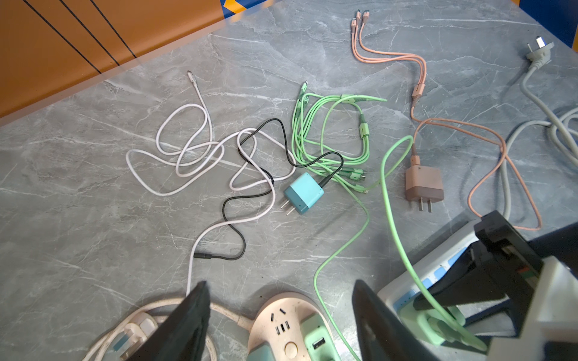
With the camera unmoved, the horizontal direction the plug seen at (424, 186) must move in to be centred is left.
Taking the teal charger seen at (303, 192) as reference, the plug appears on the right side in the photo.
